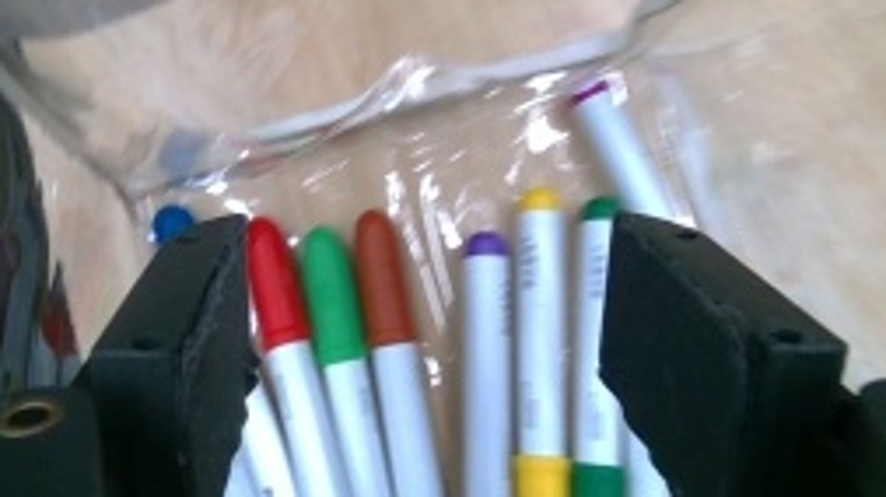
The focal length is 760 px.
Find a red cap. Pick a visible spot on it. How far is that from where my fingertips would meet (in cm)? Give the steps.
Where the fingertips would meet: at (423, 261), depth ≈ 11.2 cm
Red cap: at (267, 253), depth ≈ 25.9 cm
Forward = object depth - fingertip depth = 25.9 - 11.2 = 14.7 cm
Right of the fingertips ≈ -4.1 cm
Down from the fingertips ≈ 0.6 cm
Straight-line distance = √(forward² + right² + down²) = √(14.7² + (-4.1)² + 0.6²) = 15.3 cm
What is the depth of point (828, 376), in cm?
6.9
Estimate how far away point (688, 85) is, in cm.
28.5
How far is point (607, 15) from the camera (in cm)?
29.3
